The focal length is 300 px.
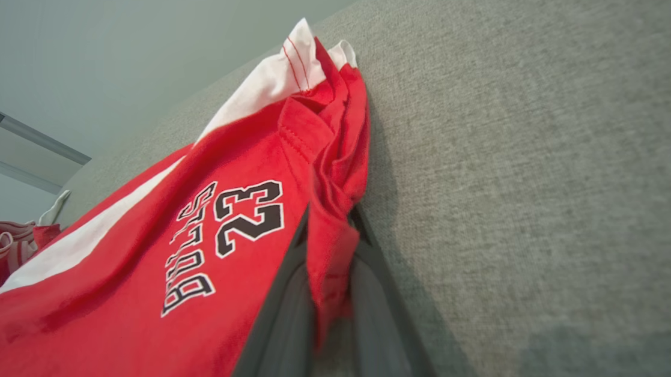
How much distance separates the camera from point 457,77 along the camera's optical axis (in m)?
0.117

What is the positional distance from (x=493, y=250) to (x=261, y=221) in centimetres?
8.0

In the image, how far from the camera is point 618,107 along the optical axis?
0.273 ft

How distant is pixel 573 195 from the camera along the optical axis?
80 mm

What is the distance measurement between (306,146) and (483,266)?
0.076 meters

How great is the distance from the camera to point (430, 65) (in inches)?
4.99

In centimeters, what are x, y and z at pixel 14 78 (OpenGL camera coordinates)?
(-64.8, 22.2, -53.1)

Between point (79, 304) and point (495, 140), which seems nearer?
point (495, 140)

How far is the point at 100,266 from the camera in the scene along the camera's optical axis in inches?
6.01

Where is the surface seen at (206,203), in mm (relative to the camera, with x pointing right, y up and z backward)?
(-63, -7, -143)

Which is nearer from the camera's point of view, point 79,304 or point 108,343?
point 108,343

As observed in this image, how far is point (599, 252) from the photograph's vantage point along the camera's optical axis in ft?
0.237

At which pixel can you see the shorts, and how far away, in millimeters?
(148, 245), 153 millimeters

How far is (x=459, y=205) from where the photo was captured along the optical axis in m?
0.093

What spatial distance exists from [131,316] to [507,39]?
7.66 inches

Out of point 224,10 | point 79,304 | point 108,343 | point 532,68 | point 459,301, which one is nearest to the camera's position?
point 459,301

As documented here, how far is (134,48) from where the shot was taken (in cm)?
50.2
